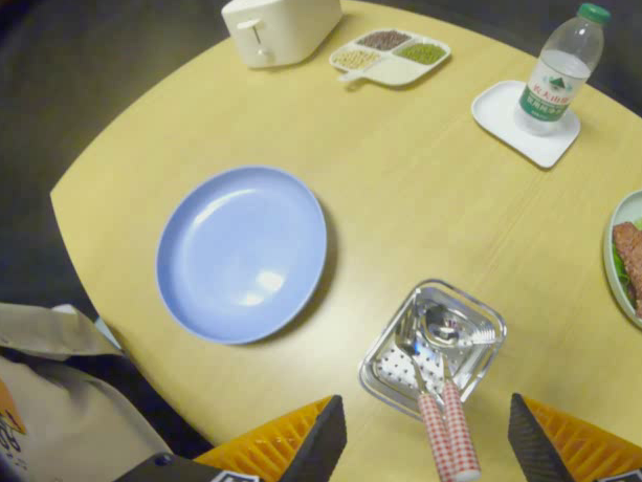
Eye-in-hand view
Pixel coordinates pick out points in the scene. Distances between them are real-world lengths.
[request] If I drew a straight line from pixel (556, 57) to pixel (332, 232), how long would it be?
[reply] 12.9 in
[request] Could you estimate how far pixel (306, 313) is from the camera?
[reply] 13.6 in
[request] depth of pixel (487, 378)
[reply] 10.8 in
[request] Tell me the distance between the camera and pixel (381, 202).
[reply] 14.6 in
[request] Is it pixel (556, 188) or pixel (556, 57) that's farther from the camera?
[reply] Pixel (556, 188)
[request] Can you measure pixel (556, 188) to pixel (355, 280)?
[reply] 10.4 in
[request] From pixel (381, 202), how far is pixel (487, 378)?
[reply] 9.4 in
